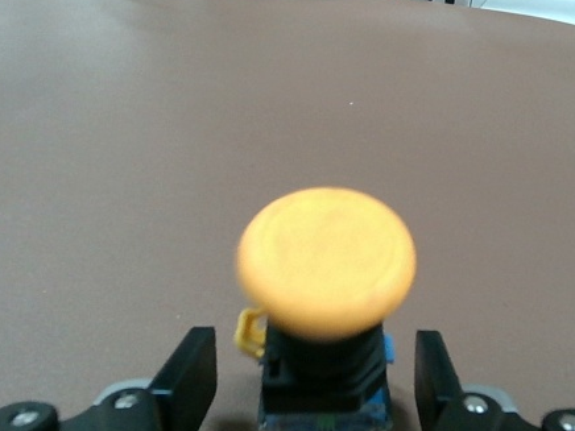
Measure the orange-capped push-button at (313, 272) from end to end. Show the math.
True span ≈ 3.7 cm
Edge pixels: (266, 313), (389, 208)
Span in the image = sqrt((389 - 266)^2 + (313 - 208)^2) = 162 px
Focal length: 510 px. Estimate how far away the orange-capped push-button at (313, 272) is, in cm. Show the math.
Distance = focal length * true span / span in the image = 510 * 3.7 / 162 = 11.6 cm
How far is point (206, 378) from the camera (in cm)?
14.4
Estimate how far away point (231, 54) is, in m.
0.445
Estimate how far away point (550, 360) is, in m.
0.177
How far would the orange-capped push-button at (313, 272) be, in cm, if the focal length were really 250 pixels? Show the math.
Distance = focal length * true span / span in the image = 250 * 3.7 / 162 = 5.7 cm
